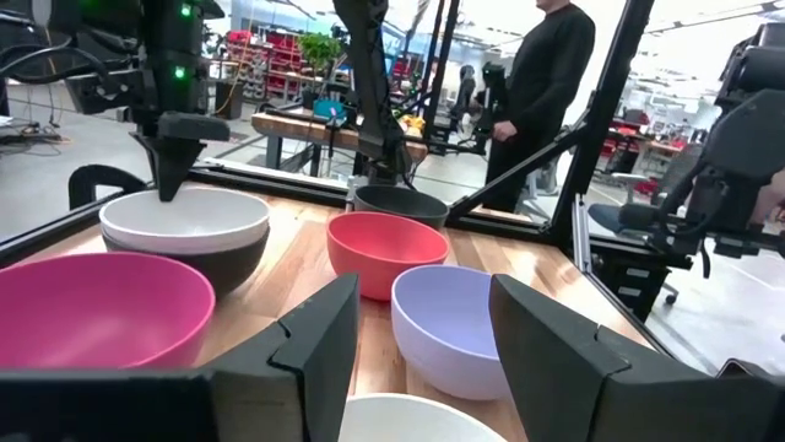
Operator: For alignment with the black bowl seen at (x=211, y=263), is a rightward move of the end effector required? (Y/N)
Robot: N
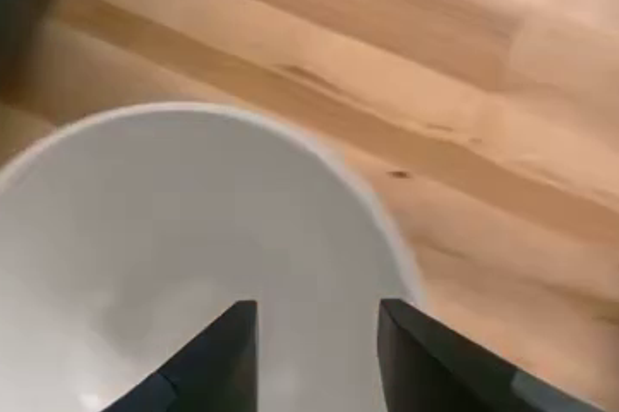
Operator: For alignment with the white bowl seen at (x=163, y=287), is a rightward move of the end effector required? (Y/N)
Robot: N
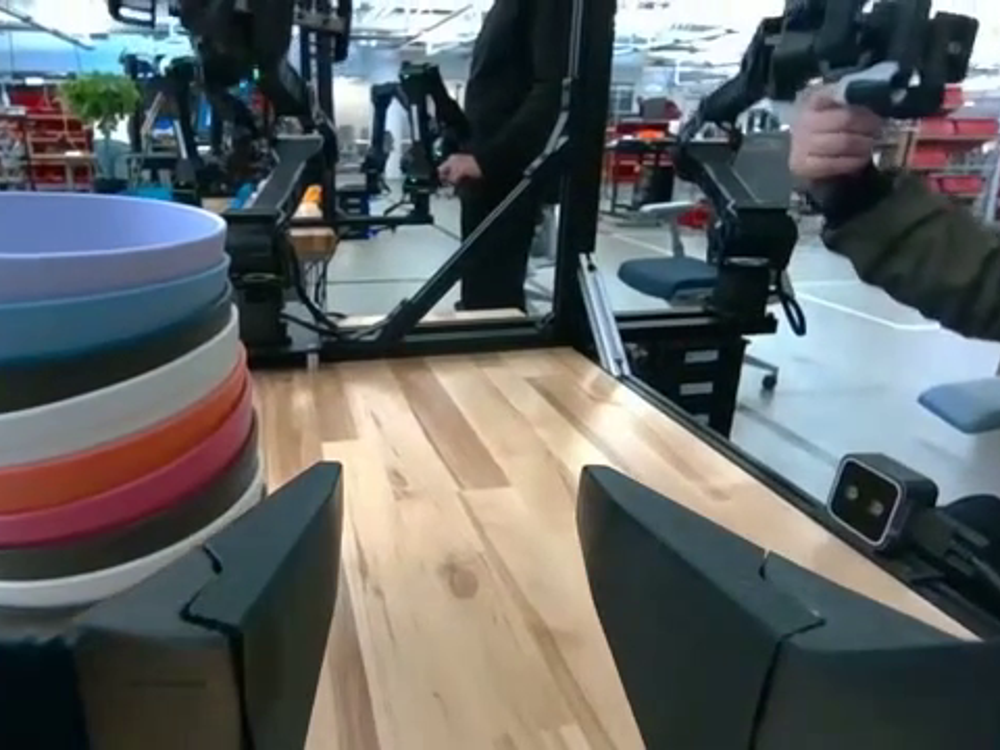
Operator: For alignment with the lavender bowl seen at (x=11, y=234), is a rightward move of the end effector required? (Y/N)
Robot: N
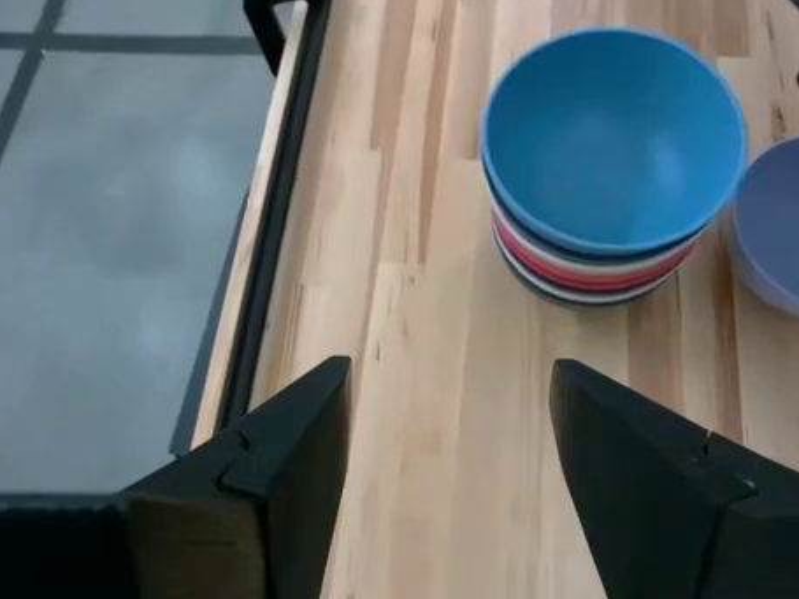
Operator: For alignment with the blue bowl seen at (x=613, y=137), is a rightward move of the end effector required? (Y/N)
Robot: Y
